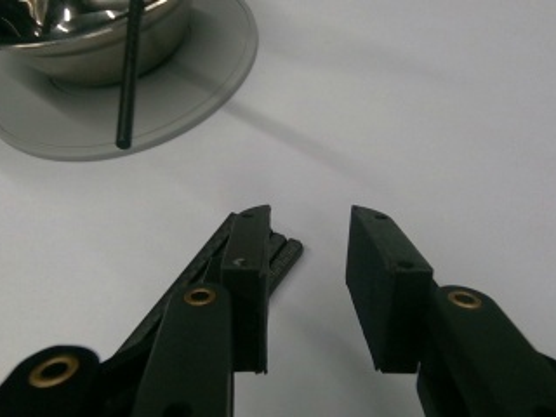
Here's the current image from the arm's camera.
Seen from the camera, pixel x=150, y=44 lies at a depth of 18.2 centimetres.
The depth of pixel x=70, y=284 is 14.9 centimetres.
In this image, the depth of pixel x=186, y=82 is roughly 19.8 centimetres.
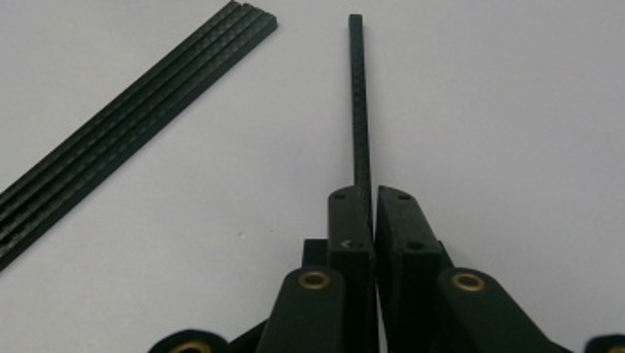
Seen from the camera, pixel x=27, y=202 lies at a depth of 14.1 centimetres.
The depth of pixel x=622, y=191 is 13.0 centimetres.
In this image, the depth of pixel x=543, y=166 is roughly 13.7 centimetres.
